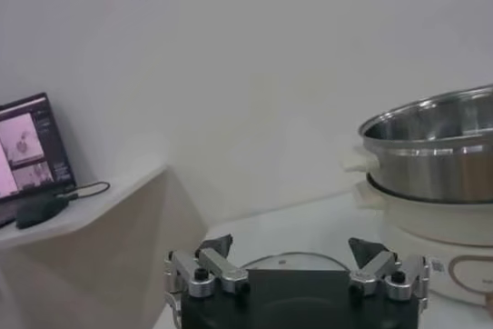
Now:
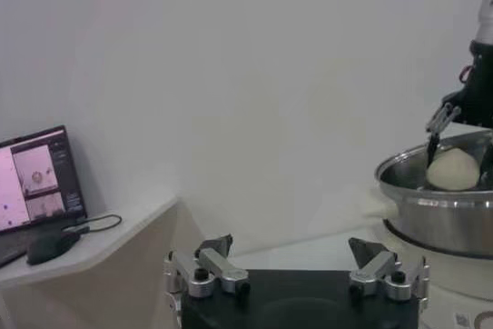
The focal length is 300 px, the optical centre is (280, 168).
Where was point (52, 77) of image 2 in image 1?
[28, 42]
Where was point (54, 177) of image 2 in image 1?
[39, 146]
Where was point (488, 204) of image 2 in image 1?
[465, 149]
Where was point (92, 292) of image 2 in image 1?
[86, 260]
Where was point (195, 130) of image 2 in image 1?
[181, 96]
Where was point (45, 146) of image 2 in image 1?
[28, 115]
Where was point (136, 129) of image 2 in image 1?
[121, 96]
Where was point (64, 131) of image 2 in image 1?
[45, 98]
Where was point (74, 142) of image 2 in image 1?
[58, 110]
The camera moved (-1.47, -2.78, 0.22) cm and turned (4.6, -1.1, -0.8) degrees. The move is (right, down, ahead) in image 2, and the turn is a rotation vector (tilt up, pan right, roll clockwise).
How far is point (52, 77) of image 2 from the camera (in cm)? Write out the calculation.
Match in image 1: (28, 42)
Lens distortion: small
Without the rotation = (28, 42) rotated by (-4.6, 1.1, 0.8) degrees = (46, 68)
Shift in y = 68 - 77 = -9 px, too small to triangulate
Depth ≈ 79.5 cm
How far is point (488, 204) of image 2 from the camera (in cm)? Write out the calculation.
Match in image 1: (465, 149)
Lens distortion: small
Without the rotation = (465, 149) rotated by (-4.6, 1.1, 0.8) degrees = (473, 176)
Shift in y = 176 - 204 = -28 px
Pixels from centre = 176 - 168 = 8 px
Depth = (focal length × move down - pixels from centre × move ahead) / shift = (300 × (-2.78) - 8 × 0.22) / (-28) = (-834 - 1.76) / (-28) = -835.76 / (-28) = 29.8 cm
